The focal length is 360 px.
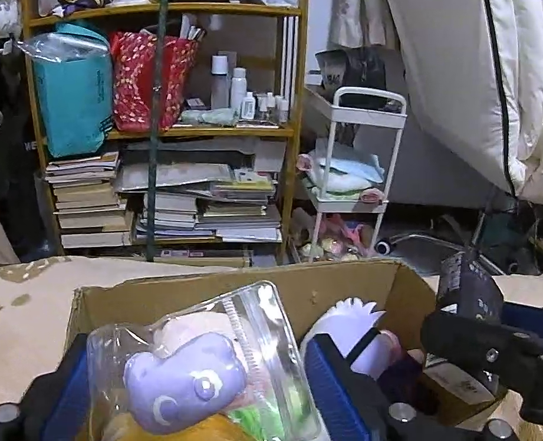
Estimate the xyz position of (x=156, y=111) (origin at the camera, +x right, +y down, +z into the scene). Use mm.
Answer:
(-253, -253, 773)

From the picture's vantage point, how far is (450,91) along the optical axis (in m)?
0.773

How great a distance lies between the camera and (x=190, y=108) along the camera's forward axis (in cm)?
95.6

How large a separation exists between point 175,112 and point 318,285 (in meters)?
0.740

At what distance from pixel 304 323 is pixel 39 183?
88.2 cm

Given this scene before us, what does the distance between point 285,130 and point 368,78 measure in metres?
0.267

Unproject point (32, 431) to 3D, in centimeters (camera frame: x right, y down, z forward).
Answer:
(-5.0, 4.6, 5.6)

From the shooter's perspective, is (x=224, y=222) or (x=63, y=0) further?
(x=224, y=222)

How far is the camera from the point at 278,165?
1045 millimetres

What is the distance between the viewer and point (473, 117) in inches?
28.06

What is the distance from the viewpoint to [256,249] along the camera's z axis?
3.622ft

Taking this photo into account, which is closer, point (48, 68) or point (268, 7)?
point (48, 68)

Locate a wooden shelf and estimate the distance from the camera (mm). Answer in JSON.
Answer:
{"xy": [170, 133], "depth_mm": 861}

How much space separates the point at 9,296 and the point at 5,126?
718 mm

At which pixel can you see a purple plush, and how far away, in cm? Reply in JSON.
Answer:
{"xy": [185, 385], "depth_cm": 9.5}

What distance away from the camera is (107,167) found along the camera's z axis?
0.841 m

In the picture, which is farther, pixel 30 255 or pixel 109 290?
pixel 30 255

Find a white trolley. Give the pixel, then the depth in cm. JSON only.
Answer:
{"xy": [356, 206], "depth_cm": 89.7}

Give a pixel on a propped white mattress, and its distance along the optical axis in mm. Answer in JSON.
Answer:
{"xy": [462, 26], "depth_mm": 624}

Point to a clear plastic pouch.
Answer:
(267, 332)

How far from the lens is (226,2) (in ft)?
2.499

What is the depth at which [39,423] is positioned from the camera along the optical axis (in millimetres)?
59
